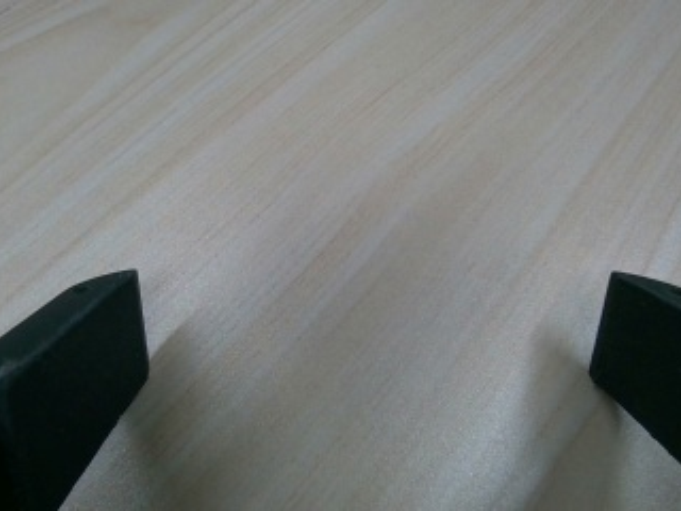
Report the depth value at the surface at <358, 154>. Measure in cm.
Approximately 13 centimetres.
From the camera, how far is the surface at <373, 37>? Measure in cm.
Its depth is about 15 centimetres.
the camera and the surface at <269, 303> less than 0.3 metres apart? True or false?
True
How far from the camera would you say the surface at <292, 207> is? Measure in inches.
5 inches.
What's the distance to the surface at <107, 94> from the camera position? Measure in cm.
Roughly 14 centimetres.
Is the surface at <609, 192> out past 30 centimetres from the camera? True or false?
False
